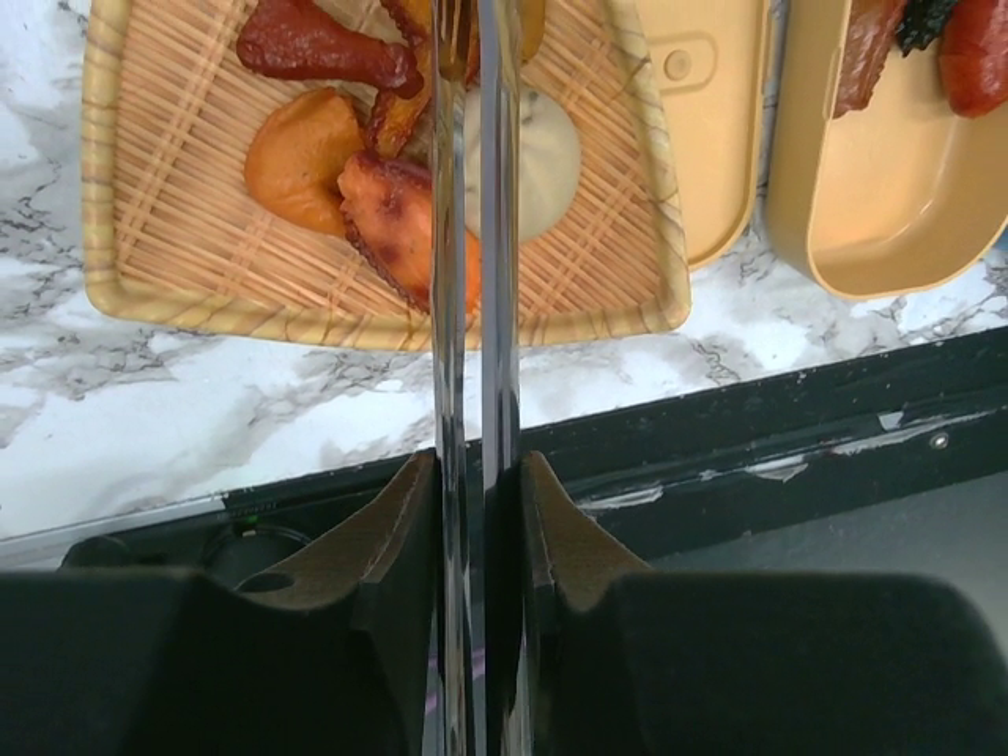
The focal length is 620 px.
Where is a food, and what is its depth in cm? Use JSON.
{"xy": [303, 148], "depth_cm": 22.5}
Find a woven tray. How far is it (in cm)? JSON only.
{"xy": [183, 252], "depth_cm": 23.7}
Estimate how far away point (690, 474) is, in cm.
38.1
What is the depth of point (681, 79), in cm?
25.4
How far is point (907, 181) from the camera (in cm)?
30.2
